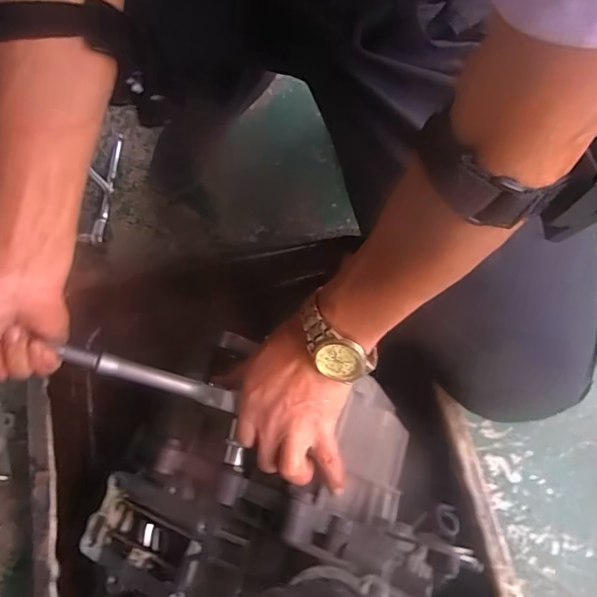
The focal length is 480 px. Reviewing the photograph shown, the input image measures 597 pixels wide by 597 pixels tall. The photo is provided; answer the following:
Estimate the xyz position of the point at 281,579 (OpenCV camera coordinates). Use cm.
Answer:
(-1.4, 21.3, 36.4)

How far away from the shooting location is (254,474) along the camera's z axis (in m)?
0.402

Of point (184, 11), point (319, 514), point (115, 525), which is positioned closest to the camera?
point (319, 514)

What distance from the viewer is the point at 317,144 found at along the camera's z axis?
0.749m

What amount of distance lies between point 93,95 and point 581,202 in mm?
299

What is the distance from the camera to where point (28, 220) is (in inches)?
12.93

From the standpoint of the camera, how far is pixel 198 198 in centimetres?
70.0

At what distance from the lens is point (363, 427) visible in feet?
1.359

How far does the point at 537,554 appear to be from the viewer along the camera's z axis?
547 millimetres

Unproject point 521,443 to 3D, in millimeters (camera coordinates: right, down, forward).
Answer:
(262, 172, 591)

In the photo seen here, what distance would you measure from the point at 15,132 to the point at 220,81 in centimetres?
37.9

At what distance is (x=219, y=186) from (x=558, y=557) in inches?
23.79

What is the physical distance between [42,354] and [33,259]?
77 millimetres

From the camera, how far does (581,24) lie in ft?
0.560

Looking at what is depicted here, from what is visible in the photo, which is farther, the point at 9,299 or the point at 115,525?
the point at 115,525

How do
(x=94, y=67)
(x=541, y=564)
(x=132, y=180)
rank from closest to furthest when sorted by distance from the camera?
(x=94, y=67) < (x=541, y=564) < (x=132, y=180)

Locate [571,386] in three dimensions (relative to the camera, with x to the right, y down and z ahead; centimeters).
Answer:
(21.6, 7.0, 40.0)

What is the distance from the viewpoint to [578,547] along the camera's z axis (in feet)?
1.815

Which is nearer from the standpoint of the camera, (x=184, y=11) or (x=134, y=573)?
(x=134, y=573)

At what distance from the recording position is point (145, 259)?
2.265 feet

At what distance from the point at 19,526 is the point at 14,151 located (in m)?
0.464

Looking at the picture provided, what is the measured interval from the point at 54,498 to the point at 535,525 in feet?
1.700

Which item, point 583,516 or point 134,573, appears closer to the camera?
point 134,573
